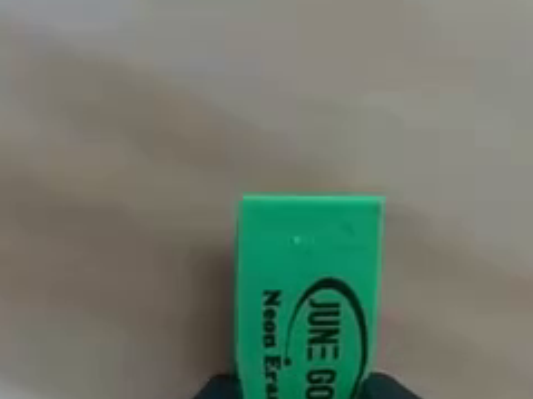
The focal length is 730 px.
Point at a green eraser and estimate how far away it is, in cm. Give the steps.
Location: (306, 237)
Opposite edges: (237, 347), (371, 347)
Apparent size = 371 - 237 = 134 px
Actual size ≈ 1.9 cm
Distance from the camera = focal length * actual size / apparent size = 730 * 1.9 / 134 = 10.4 cm
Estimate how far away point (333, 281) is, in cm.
9.9
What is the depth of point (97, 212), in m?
0.108
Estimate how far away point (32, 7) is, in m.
0.099
